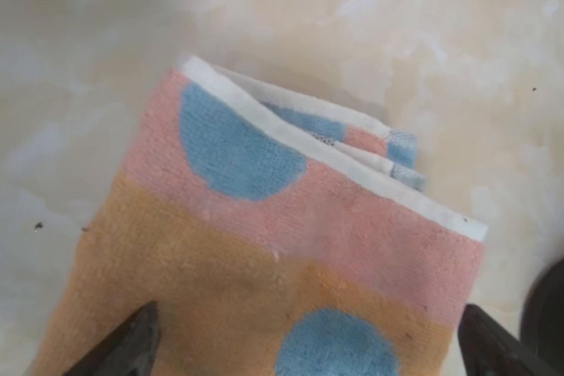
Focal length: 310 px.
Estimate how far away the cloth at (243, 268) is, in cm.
9.9
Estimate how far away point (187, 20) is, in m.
0.131
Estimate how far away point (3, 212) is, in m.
0.117
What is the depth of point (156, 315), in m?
0.092
